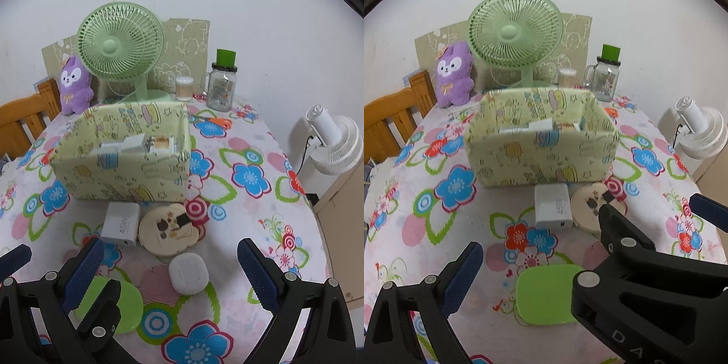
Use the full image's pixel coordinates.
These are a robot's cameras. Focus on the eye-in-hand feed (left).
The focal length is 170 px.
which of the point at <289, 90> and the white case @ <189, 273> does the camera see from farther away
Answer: point at <289, 90>
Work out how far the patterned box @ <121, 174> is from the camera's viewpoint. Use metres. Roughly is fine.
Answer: 0.21
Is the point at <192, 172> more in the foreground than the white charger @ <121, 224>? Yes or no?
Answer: no
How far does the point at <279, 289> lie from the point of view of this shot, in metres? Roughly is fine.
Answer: 0.06
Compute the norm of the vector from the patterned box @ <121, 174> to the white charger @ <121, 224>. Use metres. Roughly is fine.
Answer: 0.07
